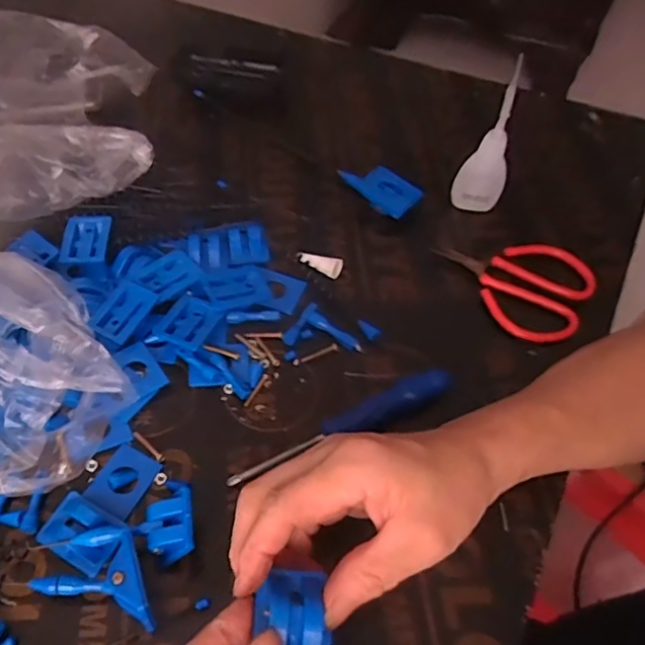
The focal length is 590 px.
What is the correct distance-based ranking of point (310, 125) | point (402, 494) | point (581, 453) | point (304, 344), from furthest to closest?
point (310, 125)
point (304, 344)
point (581, 453)
point (402, 494)

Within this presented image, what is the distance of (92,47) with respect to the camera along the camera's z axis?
0.562 meters

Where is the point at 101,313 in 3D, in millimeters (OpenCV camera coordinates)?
(-158, -6, 400)

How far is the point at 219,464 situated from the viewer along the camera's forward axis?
35.4 centimetres

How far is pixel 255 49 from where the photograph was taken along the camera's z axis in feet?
1.963

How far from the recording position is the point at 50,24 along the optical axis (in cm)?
56.9

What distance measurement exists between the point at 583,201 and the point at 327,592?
40.3cm

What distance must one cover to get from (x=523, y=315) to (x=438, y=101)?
0.246 meters

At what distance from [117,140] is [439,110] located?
29.9cm

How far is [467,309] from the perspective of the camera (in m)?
0.440

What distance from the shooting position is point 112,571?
28.2cm

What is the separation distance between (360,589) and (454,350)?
206 millimetres

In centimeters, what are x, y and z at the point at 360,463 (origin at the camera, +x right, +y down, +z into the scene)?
(1.6, 6.3, 26.0)

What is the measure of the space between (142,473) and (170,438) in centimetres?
2.9

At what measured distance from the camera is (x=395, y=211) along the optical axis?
0.485 m

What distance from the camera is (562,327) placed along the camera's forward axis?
43.4cm

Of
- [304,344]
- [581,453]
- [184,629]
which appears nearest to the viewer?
[184,629]

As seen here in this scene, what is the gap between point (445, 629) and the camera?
31.1 cm

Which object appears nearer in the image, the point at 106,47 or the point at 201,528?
the point at 201,528

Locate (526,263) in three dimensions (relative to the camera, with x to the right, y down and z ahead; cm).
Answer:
(14.8, -4.2, 46.3)

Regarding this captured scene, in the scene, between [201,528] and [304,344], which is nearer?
[201,528]

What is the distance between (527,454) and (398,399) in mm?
87

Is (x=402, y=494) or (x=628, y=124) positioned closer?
(x=402, y=494)
